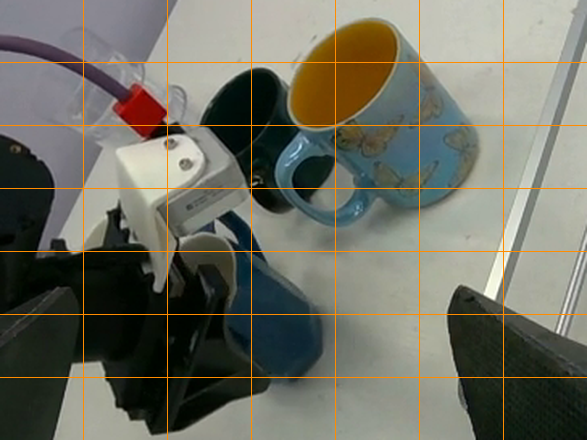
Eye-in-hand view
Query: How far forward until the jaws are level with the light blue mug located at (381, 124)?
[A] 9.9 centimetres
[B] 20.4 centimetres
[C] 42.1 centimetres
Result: B
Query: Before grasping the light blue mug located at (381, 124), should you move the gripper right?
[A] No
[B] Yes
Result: B
